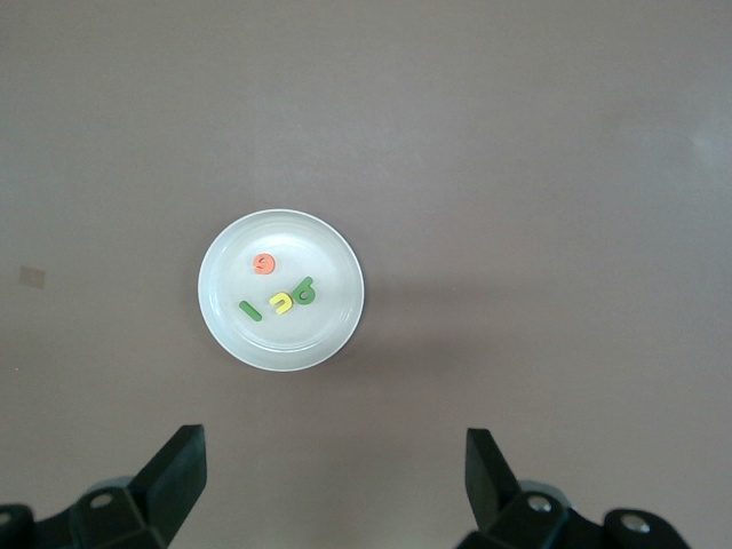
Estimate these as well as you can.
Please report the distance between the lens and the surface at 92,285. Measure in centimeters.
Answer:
54.7 cm from the camera.
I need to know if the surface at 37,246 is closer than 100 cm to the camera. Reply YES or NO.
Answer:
YES.
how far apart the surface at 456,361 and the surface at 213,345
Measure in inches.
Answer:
approx 12.3 in
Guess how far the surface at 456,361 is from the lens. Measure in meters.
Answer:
0.573 m from the camera.
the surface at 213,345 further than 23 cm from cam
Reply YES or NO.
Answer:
YES.
